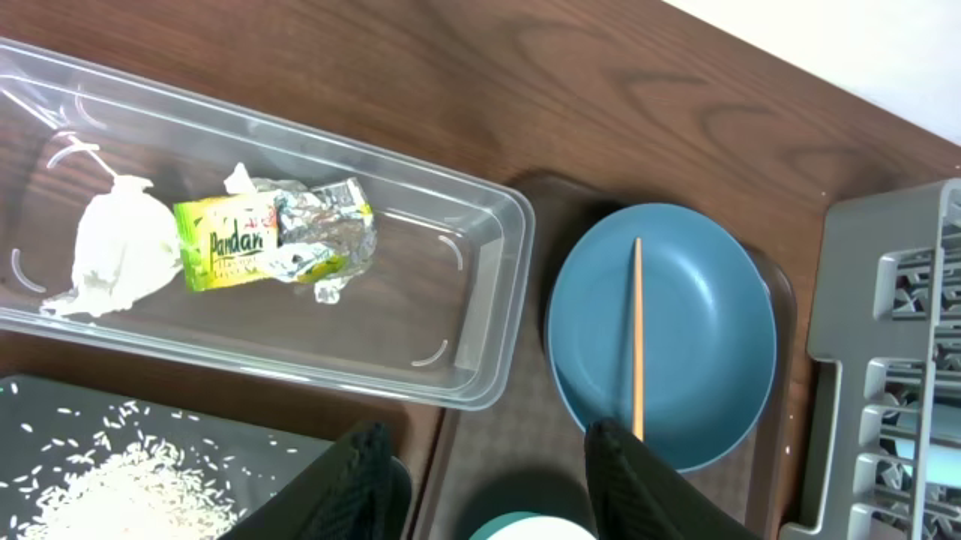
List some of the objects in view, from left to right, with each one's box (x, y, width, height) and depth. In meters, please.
1. clear plastic container: [0, 40, 535, 370]; 0.368 m
2. black tray: [0, 375, 411, 163]; 0.292 m
3. crumpled white tissue: [41, 176, 141, 140]; 0.283 m
4. brown tray: [411, 172, 385, 368]; 0.373 m
5. blue plate: [547, 204, 229, 268]; 0.418 m
6. gray dish rack: [779, 178, 182, 362]; 0.397 m

